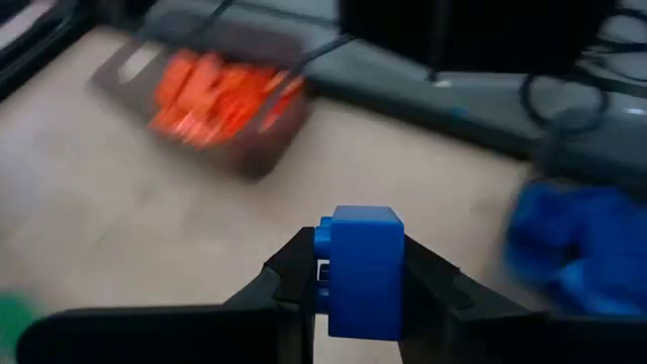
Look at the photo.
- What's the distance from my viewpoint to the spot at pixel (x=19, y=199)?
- 35.0 centimeters
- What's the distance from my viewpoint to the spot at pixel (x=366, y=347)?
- 23.6 centimeters
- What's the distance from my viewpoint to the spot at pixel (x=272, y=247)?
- 28.4 centimeters
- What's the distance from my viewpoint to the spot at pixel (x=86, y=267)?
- 29.9 centimeters
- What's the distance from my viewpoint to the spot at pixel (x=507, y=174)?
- 28.7 centimeters
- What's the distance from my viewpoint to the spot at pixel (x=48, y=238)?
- 32.1 centimeters
